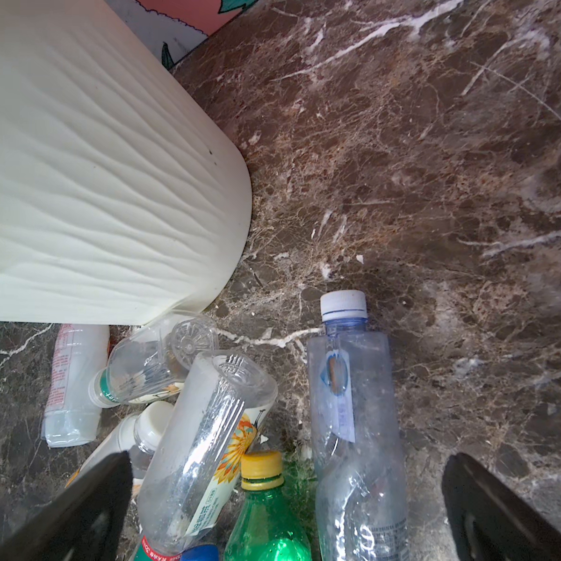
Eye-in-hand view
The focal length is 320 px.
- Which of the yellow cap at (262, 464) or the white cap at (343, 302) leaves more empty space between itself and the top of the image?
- the yellow cap
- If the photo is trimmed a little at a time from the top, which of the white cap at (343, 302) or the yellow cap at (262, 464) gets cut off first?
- the white cap
